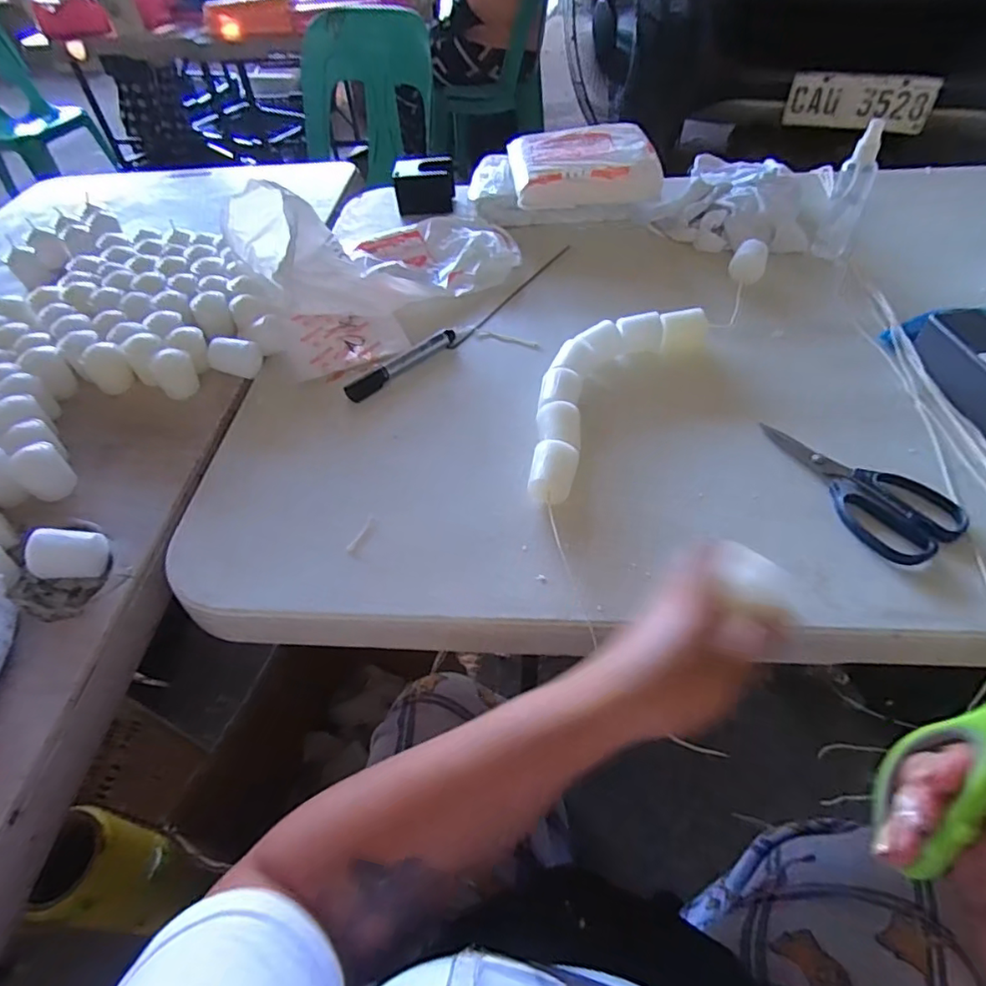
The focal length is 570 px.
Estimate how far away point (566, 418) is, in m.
0.520
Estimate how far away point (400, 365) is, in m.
0.585
